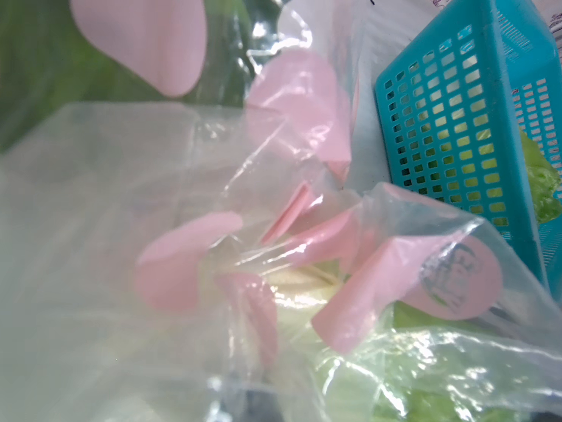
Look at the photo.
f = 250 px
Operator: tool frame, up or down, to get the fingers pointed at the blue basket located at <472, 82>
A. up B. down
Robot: A
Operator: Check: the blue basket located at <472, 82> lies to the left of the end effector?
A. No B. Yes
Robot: A
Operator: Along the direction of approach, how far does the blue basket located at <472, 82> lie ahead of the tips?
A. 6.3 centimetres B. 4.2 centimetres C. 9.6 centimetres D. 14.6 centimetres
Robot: D
